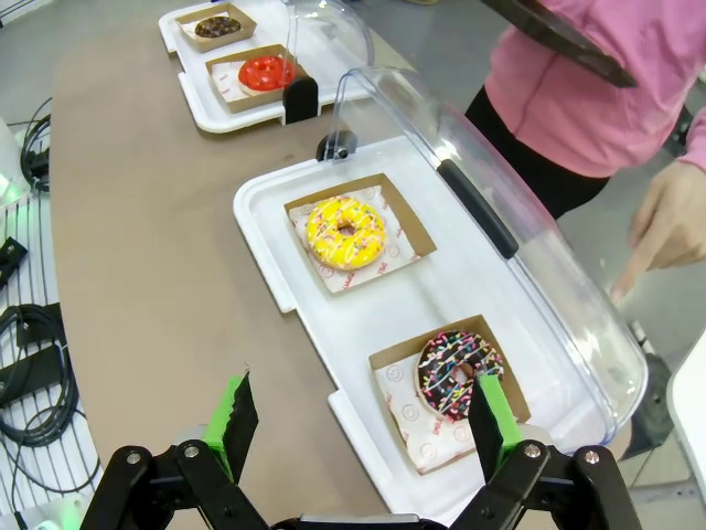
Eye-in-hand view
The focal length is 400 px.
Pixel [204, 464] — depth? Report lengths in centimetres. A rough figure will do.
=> 9 cm.
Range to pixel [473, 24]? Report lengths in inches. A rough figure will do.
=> 107 in.
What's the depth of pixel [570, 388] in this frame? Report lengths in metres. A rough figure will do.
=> 0.44 m.
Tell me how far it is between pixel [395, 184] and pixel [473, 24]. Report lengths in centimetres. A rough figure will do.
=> 304 cm.
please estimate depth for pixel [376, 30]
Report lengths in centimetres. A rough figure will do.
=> 240 cm.
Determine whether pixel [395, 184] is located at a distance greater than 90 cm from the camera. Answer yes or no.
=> No.
